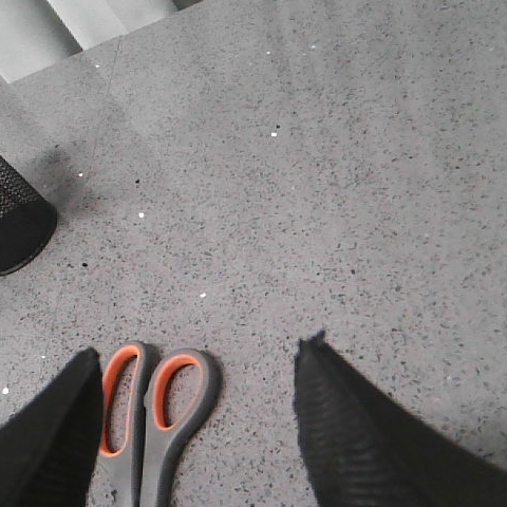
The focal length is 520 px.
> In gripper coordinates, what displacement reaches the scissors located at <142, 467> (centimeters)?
left by 3, down by 14 and forward by 12
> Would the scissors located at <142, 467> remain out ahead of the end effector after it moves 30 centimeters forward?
no
